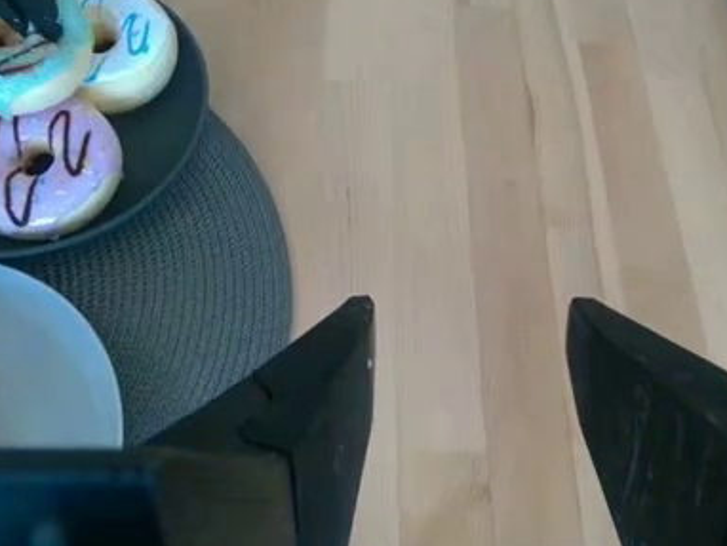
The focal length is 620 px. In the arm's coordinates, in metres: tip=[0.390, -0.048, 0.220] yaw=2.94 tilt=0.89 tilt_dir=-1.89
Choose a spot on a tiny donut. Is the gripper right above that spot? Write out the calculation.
Tiny donut: pixel (35, 162)
Going straight down, the gripper lands at: (359, 502)
Error right in the picture ≈ -0.185 m
Error up in the picture ≈ 0.159 m
Picture right, in the arm's axes = (cos(yaw), sin(yaw)) = (cos(2.94), sin(2.94)) = (-0.980, 0.200)
Picture up, in the arm's axes = (-sin(yaw), cos(yaw)) = (-0.200, -0.980)
Move = error right × picture right + error up × picture up = -0.185 × (-0.980, 0.200) + 0.159 × (-0.200, -0.980) = (0.149, -0.193) m
Target = tip + move = (0.390, -0.048) + (0.149, -0.193) = (0.539, -0.241) m
Distance to move = √(0.149² + (-0.193)²) = 0.244 m
Lined up (within 0.02 m)? 0.244 ≥ 0.02, so no
